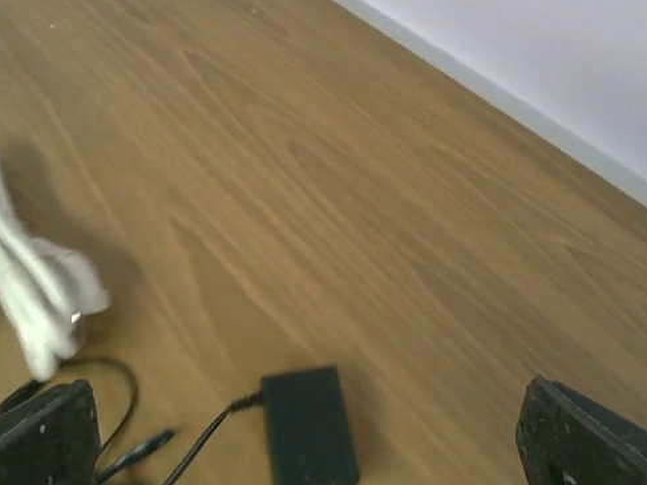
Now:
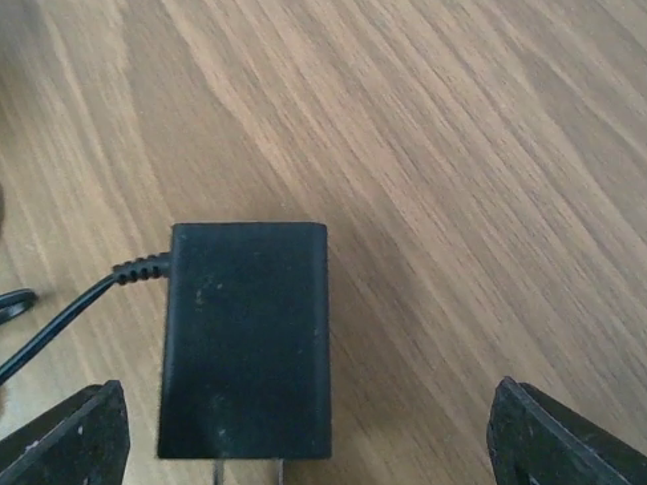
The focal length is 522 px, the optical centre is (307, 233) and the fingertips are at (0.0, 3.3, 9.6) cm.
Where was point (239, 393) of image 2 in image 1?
[312, 452]
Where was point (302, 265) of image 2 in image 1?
[330, 386]
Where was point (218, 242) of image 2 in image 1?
[286, 382]
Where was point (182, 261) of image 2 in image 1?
[270, 393]
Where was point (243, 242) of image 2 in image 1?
[299, 380]
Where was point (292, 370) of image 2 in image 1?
[337, 435]
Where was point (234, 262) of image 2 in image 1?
[296, 390]
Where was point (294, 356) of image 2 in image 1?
[336, 429]
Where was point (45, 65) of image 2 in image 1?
[149, 297]
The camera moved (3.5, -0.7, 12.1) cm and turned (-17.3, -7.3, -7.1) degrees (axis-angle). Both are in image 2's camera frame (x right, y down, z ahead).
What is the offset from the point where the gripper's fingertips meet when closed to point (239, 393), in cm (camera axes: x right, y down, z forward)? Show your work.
In image 1: (312, 452)
Lens distortion: small
Corrected for the turn = (312, 452) rotated by (17.3, 7.3, 7.1) degrees = (360, 287)
Disparity in x = 360 - 239 = 121 px
Pixels from centre = 360 - 307 = 53 px
Depth = (focal length * move right - pixels from centre * move ahead) / disparity = (522 * 3.5 - 53 * 12.1) / 121 = (1827 - 641.3) / 121 = 1185.7 / 121 = 9.8 cm
Right of the camera = (x - centre x) * depth / focal length = (239 - 307) * 9.8 / 522 = -1.3 cm
Down from the camera = (y - centre y) * depth / focal length = (393 - 233) * 9.8 / 522 = 3.0 cm
Offset = (right, down, depth) - fingertips = (-1.3, 3.0, 9.8) - (0.0, 3.3, 9.6) = (-1.3, -0.3, 0.2) cm
Is that point where the fingertips would close? yes
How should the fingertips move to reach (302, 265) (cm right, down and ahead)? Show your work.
In image 1: (330, 386)
Lens distortion: small
Corrected for the turn = (330, 386) rotated by (17.3, 7.3, 7.1) degrees = (386, 231)
Disparity in x = 386 - 302 = 84 px
Pixels from centre = 386 - 307 = 79 px
Depth = (focal length * move right - pixels from centre * move ahead) / disparity = (522 * 3.5 - 79 * 12.1) / 84 = (1827 - 955.9) / 84 = 871.1 / 84 = 10.4 cm
Right of the camera = (x - centre x) * depth / focal length = (302 - 307) * 10.4 / 522 = -0.1 cm
Down from the camera = (y - centre y) * depth / focal length = (265 - 233) * 10.4 / 522 = 0.6 cm
Offset = (right, down, depth) - fingertips = (-0.1, 0.6, 10.4) - (0.0, 3.3, 9.6) = (-0.1, -2.7, 0.8) cm
Is that point where the fingertips would close? no
